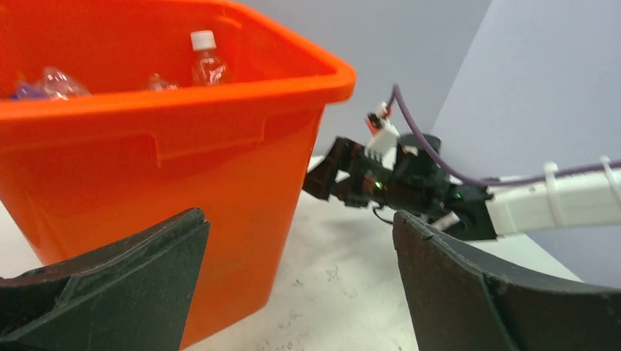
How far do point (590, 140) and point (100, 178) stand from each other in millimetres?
879

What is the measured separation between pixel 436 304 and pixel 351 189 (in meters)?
0.392

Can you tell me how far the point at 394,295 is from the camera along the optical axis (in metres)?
0.559

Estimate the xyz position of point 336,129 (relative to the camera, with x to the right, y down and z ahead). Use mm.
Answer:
(74, -133, 849)

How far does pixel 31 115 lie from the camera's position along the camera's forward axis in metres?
0.153

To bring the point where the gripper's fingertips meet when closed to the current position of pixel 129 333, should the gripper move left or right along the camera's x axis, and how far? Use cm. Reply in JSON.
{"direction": "left", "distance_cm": 4.5}

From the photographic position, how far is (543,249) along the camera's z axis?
73.2 centimetres

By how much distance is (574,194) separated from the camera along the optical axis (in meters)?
0.317

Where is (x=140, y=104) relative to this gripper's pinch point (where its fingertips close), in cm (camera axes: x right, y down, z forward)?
(-9.1, -6.0, 3.0)

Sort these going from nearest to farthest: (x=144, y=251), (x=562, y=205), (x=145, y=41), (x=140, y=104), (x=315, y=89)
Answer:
(x=144, y=251) < (x=140, y=104) < (x=315, y=89) < (x=562, y=205) < (x=145, y=41)

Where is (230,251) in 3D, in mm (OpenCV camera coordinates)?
(-86, 79, 346)

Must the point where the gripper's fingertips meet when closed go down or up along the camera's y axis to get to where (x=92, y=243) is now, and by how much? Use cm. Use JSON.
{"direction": "down", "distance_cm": 3.1}

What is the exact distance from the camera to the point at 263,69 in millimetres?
392

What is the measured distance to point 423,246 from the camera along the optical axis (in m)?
0.107

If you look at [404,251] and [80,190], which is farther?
[80,190]

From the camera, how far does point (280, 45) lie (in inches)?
14.07

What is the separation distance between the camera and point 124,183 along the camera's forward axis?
21.6 centimetres

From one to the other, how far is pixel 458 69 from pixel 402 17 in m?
0.296

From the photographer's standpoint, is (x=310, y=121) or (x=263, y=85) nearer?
(x=263, y=85)

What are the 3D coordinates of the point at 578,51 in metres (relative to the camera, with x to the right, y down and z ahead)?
(0.577, -0.274, 0.669)

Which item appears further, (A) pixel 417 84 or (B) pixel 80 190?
(A) pixel 417 84

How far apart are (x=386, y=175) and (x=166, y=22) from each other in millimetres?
363

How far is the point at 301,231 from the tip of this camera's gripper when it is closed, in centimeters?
49.8

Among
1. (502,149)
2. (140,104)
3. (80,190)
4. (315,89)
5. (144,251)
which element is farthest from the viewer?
(502,149)

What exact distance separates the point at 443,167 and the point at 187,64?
1.233 feet

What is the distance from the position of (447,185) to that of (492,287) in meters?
0.376

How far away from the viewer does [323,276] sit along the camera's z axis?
56.4cm
